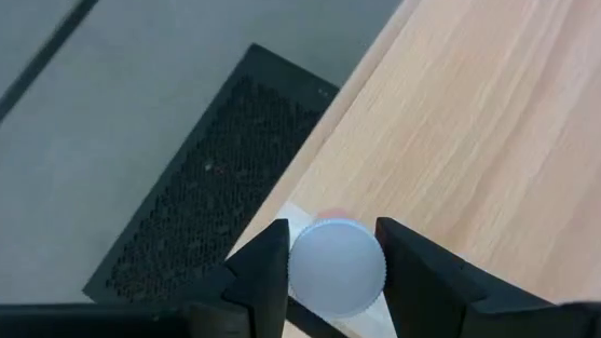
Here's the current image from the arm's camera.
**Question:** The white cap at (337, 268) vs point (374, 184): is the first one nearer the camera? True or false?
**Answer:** true

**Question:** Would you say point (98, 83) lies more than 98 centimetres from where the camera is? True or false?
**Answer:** true

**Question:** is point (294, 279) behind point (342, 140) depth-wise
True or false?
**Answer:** false

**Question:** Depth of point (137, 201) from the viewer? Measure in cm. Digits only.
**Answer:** 126.4

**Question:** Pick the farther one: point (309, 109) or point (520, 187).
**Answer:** point (309, 109)

